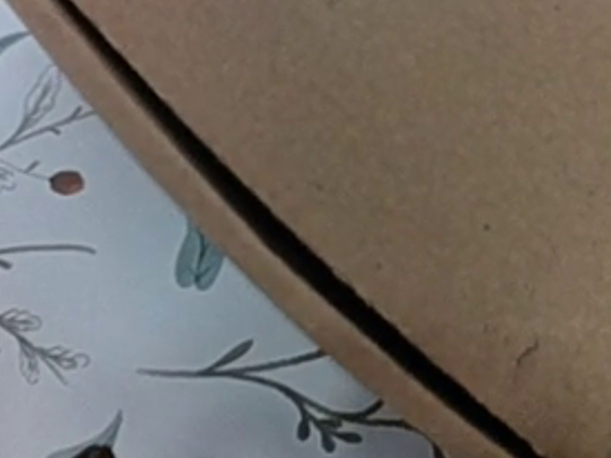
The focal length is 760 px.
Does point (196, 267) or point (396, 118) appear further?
point (196, 267)

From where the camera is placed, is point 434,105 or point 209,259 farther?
point 209,259

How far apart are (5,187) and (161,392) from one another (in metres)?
0.06

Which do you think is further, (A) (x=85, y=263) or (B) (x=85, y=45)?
(A) (x=85, y=263)

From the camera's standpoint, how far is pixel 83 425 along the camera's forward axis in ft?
0.52

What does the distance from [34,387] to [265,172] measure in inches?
3.66

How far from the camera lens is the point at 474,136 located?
9.9cm

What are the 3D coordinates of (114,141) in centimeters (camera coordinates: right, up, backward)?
(-4.3, 1.9, -16.7)

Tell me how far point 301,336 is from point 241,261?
0.06 m

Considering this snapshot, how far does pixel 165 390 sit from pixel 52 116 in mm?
66

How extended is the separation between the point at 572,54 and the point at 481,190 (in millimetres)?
24

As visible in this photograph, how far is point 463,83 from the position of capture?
100mm

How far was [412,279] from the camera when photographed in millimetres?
97

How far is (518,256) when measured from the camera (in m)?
0.10

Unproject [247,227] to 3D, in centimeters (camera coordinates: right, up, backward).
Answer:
(-0.7, 0.0, -9.9)

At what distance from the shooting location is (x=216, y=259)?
0.16 meters

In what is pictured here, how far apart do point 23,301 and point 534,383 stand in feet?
0.38

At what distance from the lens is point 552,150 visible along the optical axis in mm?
98

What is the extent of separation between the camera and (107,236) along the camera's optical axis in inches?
6.46

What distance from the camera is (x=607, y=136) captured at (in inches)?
3.85

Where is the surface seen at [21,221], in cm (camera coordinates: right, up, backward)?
(-6.5, 0.0, -16.6)
